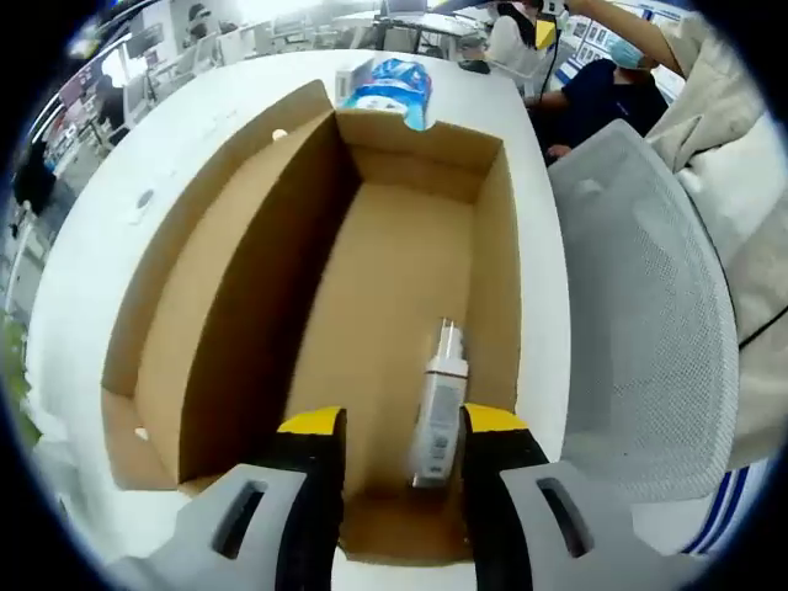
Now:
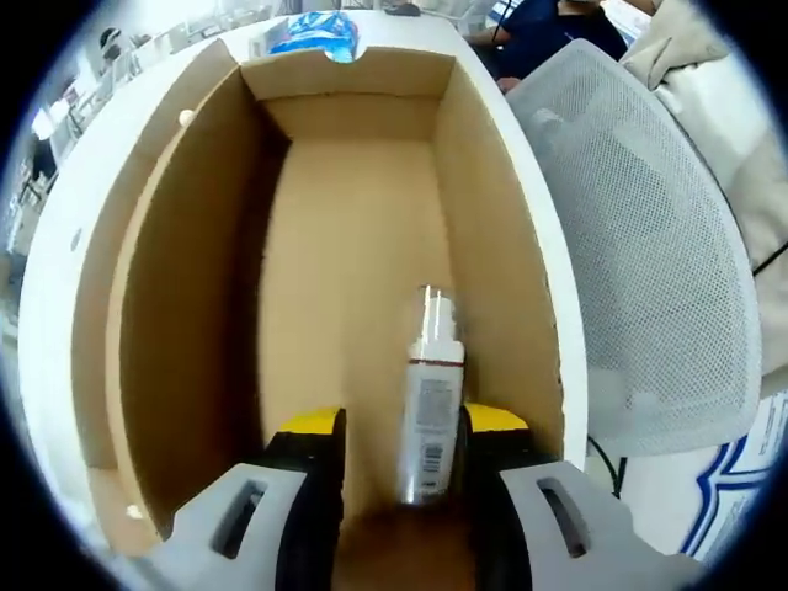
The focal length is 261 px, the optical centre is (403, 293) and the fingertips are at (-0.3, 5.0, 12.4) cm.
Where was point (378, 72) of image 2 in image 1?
[441, 142]
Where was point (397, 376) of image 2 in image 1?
[414, 382]
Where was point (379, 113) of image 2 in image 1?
[437, 175]
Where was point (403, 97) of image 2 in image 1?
[457, 165]
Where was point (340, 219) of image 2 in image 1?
[390, 257]
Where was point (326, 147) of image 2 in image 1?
[391, 192]
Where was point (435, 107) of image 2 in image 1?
[481, 178]
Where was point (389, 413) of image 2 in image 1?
[407, 407]
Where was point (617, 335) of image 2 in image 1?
[606, 393]
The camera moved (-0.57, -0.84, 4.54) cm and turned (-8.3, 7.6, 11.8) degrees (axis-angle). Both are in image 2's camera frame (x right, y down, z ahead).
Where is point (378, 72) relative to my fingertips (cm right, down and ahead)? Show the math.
Same point in image 1: (441, 142)
Lens distortion: too large to triangulate
Estimated depth ≈ 12.9 cm
Right of the camera ≈ -1.7 cm
Down from the camera ≈ -15.1 cm
From the fingertips = (right, down, depth) − fingertips = (-1.7, -15.1, 12.9) − (-0.3, 5.0, 12.4) = (-1.4, -20.1, 0.5) cm
Between the fingers? no
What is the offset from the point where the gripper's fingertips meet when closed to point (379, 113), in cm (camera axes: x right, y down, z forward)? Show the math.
Same point in image 1: (437, 175)
Lens distortion: too large to triangulate
Estimated depth ≈ 16.8 cm
Right of the camera ≈ -1.9 cm
Down from the camera ≈ -14.0 cm
From the fingertips = (right, down, depth) − fingertips = (-1.9, -14.0, 16.8) − (-0.3, 5.0, 12.4) = (-1.6, -19.0, 4.4) cm
Between the fingers? no
